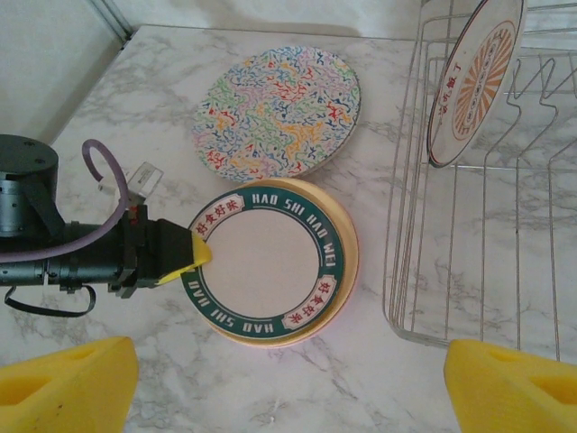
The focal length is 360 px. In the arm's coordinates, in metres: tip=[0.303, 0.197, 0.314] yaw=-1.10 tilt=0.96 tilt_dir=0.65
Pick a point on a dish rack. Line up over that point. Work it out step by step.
Dish rack: pixel (481, 259)
Spot straight below the gripper: (366, 399)
Error right in the image ≈ 0.133 m
Error up in the image ≈ 0.132 m
Image right, in the arm's axes = (cos(yaw), sin(yaw)) = (cos(-1.10), sin(-1.10)) = (0.454, -0.891)
Image up, in the arm's axes = (-sin(yaw), cos(yaw)) = (0.891, 0.454)
Move = error right × image right + error up × image up = 0.133 × (0.454, -0.891) + 0.132 × (0.891, 0.454) = (0.178, -0.059) m
Target = tip + move = (0.303, 0.197) + (0.178, -0.059) = (0.481, 0.138) m
Distance to move = √(0.178² + (-0.059)²) = 0.188 m
Lined up before the move (within 0.02 m)? 0.188 ≥ 0.02, so no
